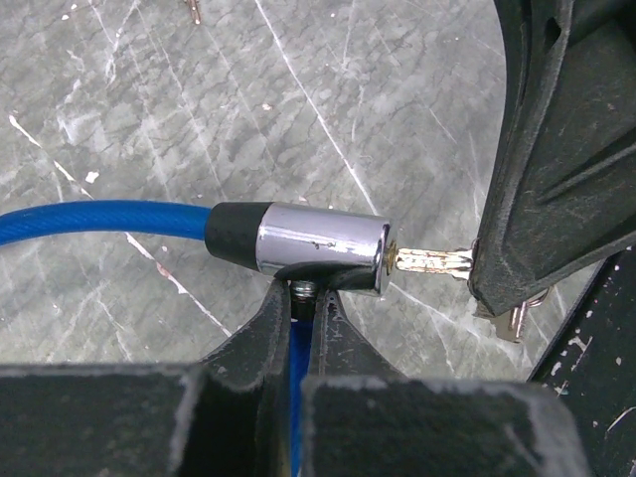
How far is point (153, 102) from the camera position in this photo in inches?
10.48

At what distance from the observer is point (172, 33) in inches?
11.35

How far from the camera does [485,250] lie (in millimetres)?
130

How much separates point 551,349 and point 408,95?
185mm

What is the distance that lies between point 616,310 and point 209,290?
24.2cm

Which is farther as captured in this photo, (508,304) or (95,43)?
(95,43)

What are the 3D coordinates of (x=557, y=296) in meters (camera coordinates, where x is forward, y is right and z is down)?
(0.254, 0.145, 0.035)

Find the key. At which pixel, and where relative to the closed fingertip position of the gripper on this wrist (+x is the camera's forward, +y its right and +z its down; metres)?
(430,260), offset (-0.013, 0.038, -0.011)

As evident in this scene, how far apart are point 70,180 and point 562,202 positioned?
24.1 centimetres

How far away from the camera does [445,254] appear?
5.41 inches

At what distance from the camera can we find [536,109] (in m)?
0.118

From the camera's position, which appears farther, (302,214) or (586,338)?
(586,338)

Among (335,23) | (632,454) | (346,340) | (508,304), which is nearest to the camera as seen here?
(346,340)

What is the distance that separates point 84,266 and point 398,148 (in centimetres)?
19.6

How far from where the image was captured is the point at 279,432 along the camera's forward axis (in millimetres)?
61

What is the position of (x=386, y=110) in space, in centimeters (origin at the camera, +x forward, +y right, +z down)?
(28.8, 4.6, -8.6)

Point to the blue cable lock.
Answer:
(58, 221)

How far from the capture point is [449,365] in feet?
0.753

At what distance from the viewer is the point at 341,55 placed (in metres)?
0.301
